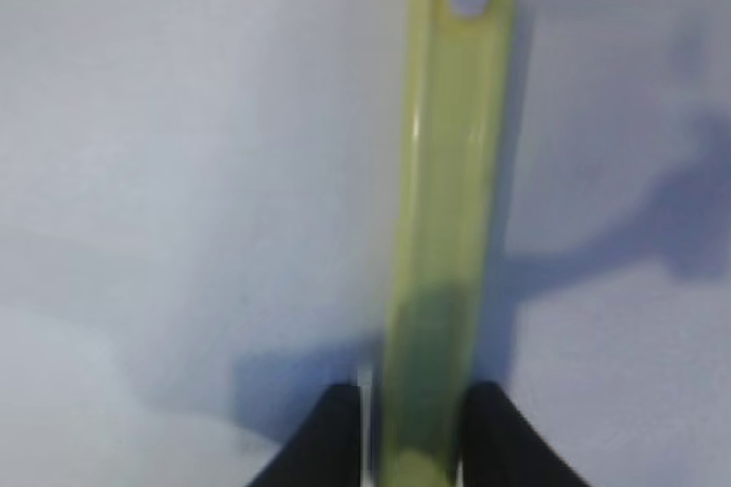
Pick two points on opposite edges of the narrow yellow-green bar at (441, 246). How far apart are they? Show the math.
True size ~ 1.4 cm
Opposite edges: (396, 243), (485, 250)
Size in pixels = sqrt((485 - 396)**2 + (250 - 243)**2) = 89 px
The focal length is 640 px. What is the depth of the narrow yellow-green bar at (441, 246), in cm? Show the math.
Depth = focal length * true size / size in pixels = 640 * 1.4 / 89 = 10.1 cm
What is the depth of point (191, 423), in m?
0.12
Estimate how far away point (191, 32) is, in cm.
9.6
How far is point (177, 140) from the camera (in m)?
0.10
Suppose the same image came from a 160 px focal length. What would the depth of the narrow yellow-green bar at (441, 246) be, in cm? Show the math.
Depth = focal length * true size / size in pixels = 160 * 1.4 / 89 = 2.5 cm
